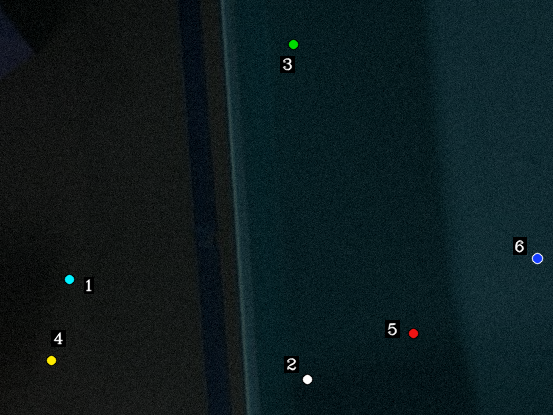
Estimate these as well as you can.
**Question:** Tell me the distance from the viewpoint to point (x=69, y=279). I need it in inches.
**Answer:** That's 12 inches.

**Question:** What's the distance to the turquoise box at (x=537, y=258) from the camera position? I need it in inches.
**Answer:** That's 12 inches.

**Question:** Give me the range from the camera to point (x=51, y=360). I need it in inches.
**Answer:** 12 inches from the camera.

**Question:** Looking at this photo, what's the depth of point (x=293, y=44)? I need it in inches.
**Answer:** Close to 13 inches.

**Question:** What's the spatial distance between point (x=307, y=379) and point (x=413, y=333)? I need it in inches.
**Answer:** Straight line: 2 inches.

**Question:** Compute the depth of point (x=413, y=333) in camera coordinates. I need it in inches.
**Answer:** The depth is 12 inches.

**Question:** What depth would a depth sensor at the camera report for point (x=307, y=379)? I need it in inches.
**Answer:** 12 inches from the camera.

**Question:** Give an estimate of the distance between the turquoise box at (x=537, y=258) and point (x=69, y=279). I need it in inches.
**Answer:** Close to 8 inches.

